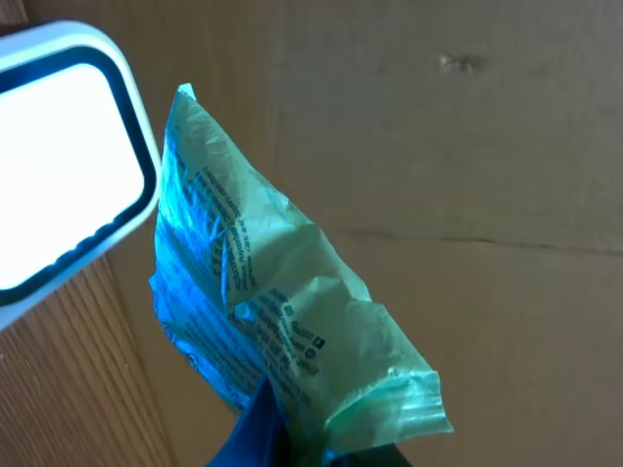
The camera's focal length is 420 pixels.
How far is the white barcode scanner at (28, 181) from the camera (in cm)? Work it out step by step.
Real span ≈ 9.7 cm
Edge pixels: (28, 29), (28, 309)
Apparent span = 309 - 29 = 280 px
Distance = focal length · real span / apparent span = 420 · 9.7 / 280 = 14.5 cm
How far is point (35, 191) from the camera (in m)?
0.148
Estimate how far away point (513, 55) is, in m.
0.194
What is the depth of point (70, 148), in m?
0.154
